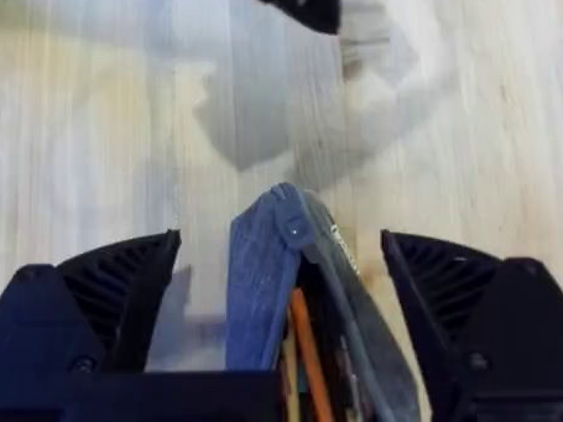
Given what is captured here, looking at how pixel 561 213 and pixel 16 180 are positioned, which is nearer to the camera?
pixel 16 180

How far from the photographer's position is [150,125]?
344mm

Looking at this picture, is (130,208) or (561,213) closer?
(130,208)

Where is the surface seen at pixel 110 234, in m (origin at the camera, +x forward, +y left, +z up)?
(0.327, 0.124, -0.017)

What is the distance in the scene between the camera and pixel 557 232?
389mm

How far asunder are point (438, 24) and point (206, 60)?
0.209 meters

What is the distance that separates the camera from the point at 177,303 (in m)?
0.327

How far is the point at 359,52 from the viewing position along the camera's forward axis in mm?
382

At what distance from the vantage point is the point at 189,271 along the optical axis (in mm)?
332

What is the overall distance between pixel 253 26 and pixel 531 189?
0.898ft

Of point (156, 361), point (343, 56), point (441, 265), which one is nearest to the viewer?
point (441, 265)

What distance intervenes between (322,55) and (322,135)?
7.0 cm

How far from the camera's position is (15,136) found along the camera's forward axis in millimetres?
326

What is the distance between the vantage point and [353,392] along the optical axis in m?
0.298

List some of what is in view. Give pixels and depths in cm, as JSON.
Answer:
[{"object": "orange pen", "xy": [311, 355], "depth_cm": 29.5}]

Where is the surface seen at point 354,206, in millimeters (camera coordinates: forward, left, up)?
(361, -58, 4)

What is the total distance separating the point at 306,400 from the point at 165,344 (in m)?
0.105

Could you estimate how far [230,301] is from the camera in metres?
0.301
